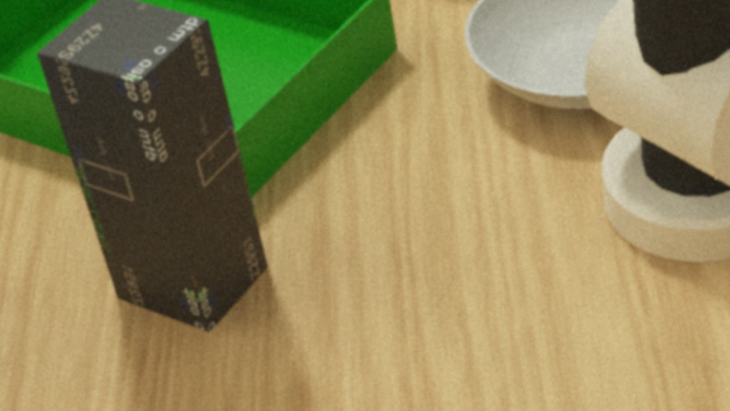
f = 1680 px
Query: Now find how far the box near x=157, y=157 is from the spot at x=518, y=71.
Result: 13.4in
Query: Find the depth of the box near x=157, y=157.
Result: 38.2in
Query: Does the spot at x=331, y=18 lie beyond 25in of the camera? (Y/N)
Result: Y
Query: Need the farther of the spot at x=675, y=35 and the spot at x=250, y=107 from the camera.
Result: the spot at x=250, y=107
